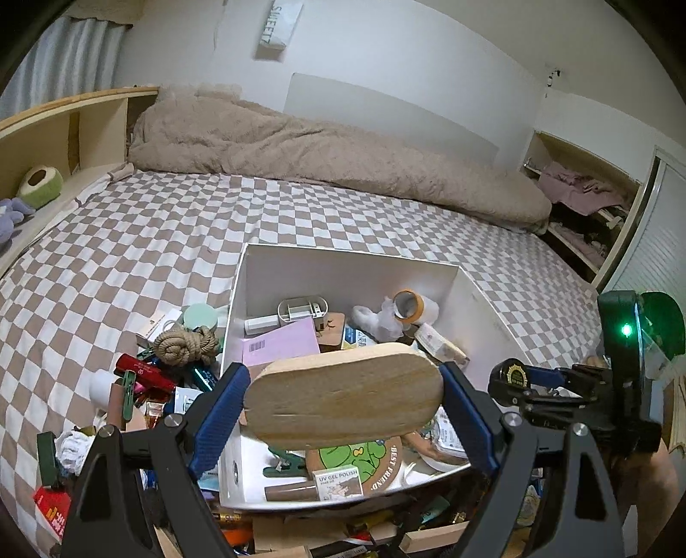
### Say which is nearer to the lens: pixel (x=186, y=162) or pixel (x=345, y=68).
pixel (x=186, y=162)

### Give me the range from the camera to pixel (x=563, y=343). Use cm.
roughly 48.2 centimeters

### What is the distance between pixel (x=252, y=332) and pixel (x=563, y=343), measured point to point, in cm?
roughly 70.2 centimeters

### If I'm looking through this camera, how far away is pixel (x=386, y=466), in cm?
roughly 21.8 centimeters

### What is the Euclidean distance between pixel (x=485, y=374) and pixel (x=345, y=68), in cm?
roughly 121.2 centimeters

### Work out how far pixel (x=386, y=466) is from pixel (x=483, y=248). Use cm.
roughly 79.1 centimeters

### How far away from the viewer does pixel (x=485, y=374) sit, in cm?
roughly 30.3 centimeters

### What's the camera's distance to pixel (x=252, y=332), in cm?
roughly 32.0 centimeters

